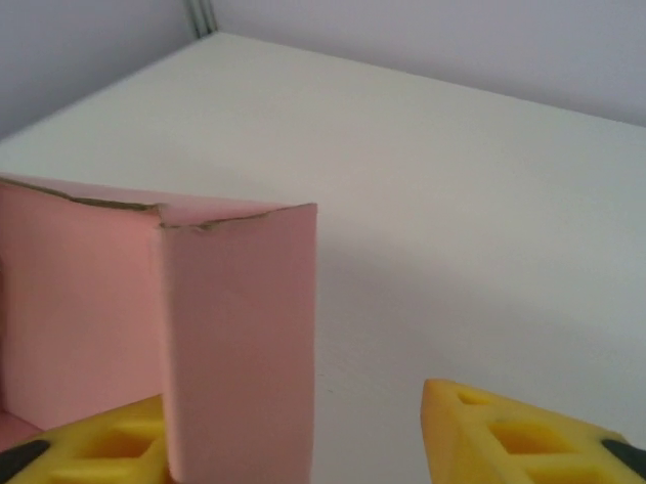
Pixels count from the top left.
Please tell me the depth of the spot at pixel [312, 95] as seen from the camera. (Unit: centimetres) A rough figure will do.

49 cm.

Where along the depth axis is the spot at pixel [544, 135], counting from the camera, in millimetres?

Somewhere near 396 mm.

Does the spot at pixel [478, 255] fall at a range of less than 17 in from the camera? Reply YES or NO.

YES.

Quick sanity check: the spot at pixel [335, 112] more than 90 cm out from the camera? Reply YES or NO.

NO.

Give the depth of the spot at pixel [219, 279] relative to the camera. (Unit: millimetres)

63 mm from the camera.

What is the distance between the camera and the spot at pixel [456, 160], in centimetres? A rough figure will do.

Maybe 38 cm.

